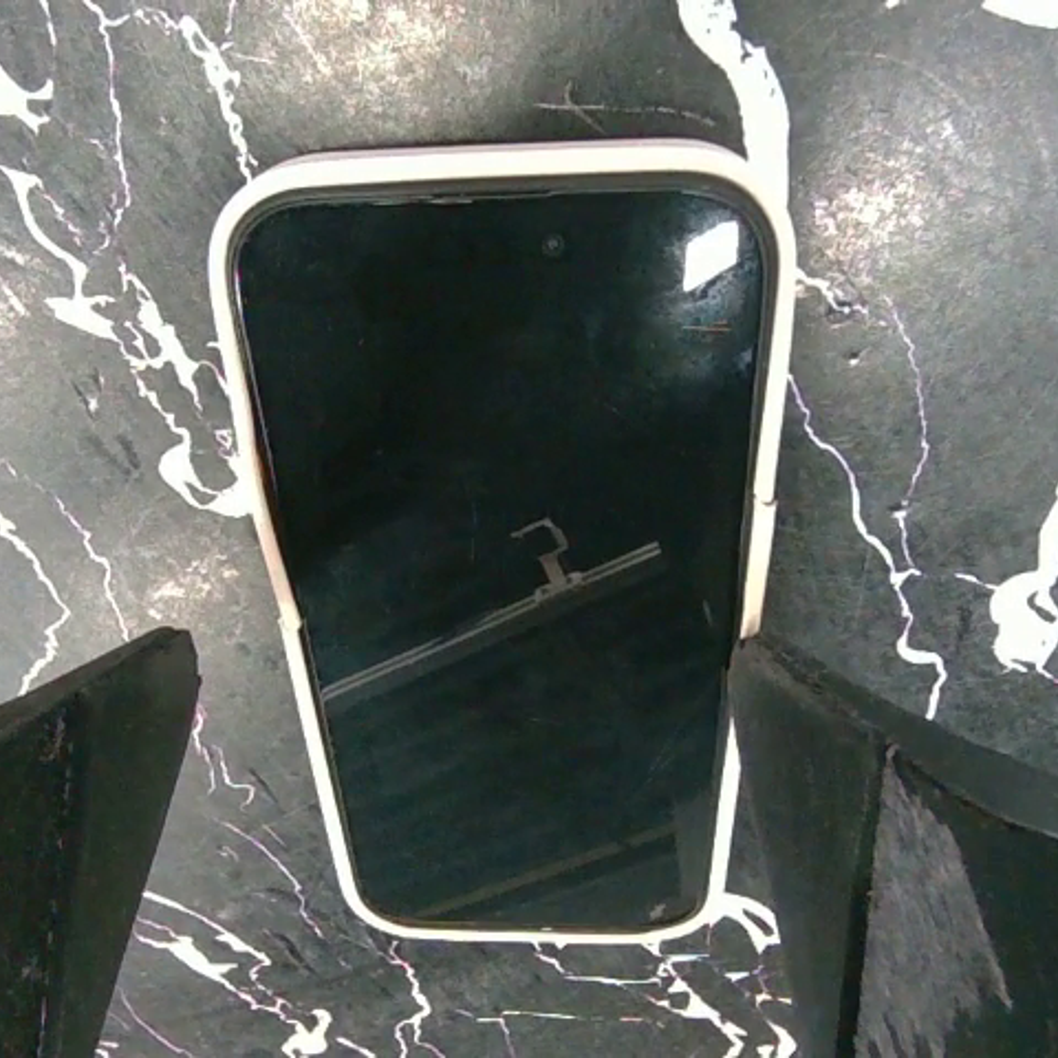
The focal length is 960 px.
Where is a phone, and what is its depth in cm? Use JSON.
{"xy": [503, 309], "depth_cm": 12.7}
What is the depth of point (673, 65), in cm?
12.0
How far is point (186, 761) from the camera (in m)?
0.19
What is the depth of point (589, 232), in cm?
12.1
